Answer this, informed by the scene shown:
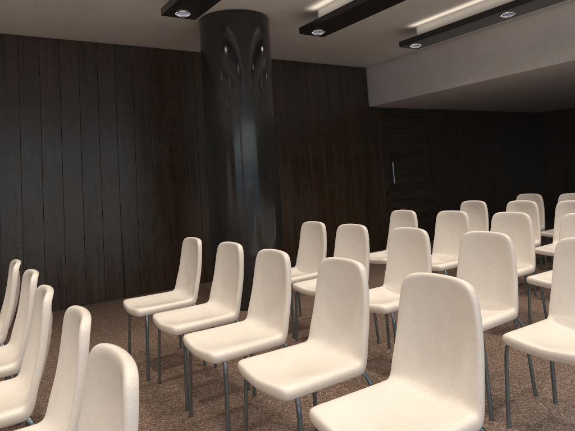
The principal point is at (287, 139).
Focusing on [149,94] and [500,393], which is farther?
[149,94]

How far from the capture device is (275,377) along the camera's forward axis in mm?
2119

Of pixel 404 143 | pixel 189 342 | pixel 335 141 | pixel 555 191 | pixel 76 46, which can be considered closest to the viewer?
pixel 189 342

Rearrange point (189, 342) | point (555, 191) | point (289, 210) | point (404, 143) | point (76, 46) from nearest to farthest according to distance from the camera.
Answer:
point (189, 342)
point (76, 46)
point (289, 210)
point (404, 143)
point (555, 191)

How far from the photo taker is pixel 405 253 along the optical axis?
11.8ft

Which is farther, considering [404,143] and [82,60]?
[404,143]

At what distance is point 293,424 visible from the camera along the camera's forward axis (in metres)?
2.63

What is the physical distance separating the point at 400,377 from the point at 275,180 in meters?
3.47

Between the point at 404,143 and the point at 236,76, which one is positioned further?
the point at 404,143

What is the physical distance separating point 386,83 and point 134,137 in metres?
4.20

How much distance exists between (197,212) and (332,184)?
7.72 ft

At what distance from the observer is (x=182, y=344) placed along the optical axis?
4.01 meters

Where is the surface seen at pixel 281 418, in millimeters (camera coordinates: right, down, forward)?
(-32, 1535, 2708)

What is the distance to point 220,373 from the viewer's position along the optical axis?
341 centimetres

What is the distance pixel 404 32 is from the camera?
21.6ft

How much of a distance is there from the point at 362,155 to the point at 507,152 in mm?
4253

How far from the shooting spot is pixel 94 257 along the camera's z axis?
5.84 meters

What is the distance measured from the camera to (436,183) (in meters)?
9.33

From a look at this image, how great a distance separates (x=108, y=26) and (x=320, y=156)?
3.79 m

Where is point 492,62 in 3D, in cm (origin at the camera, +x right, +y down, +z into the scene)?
(275, -103, 660)

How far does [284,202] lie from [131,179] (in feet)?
7.61

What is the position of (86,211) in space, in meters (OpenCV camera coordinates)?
(-2.39, 0.85, 5.84)

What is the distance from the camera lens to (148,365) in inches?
132
